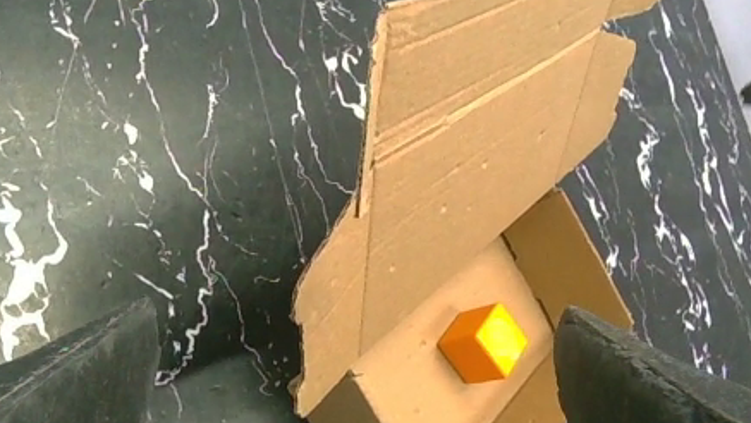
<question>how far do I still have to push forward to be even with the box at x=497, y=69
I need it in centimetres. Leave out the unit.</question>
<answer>12.0</answer>
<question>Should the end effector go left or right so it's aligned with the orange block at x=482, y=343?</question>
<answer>right</answer>
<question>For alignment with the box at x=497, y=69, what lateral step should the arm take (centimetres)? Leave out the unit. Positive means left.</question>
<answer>-5.0</answer>
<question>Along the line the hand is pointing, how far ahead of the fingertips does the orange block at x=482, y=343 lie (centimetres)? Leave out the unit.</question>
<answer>9.4</answer>
